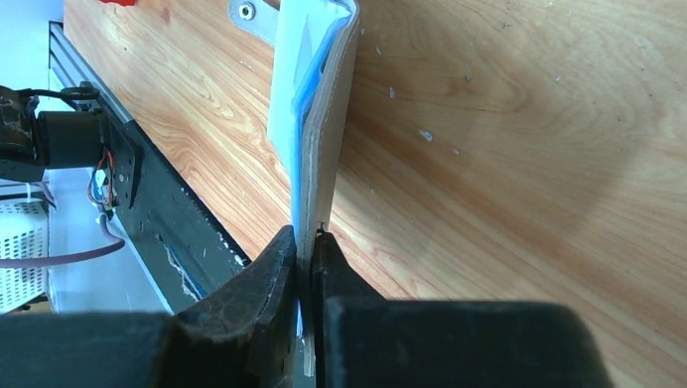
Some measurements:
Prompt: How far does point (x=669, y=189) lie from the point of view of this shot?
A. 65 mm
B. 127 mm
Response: B

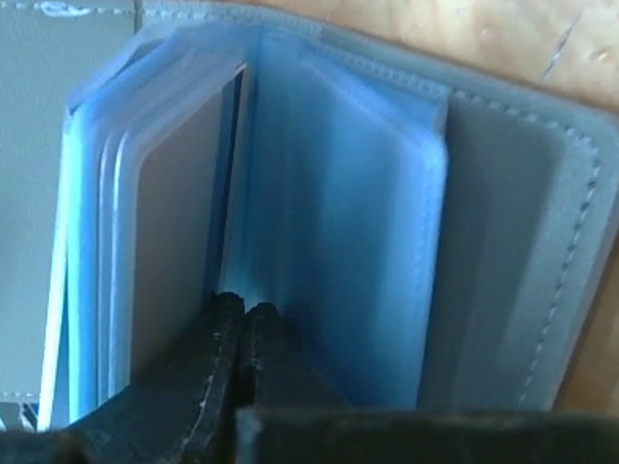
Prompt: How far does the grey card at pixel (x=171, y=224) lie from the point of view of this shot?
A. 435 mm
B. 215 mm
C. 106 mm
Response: C

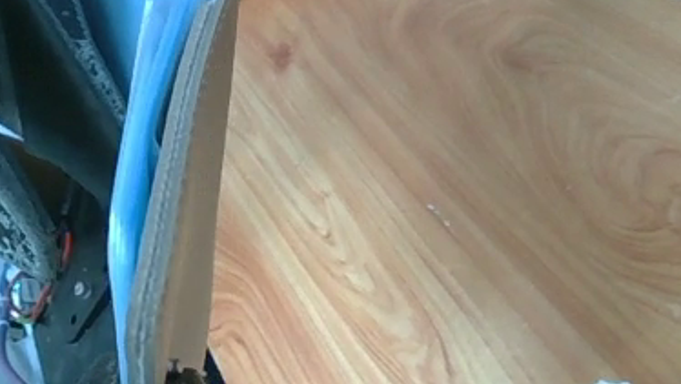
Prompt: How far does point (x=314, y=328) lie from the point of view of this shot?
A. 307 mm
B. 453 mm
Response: A

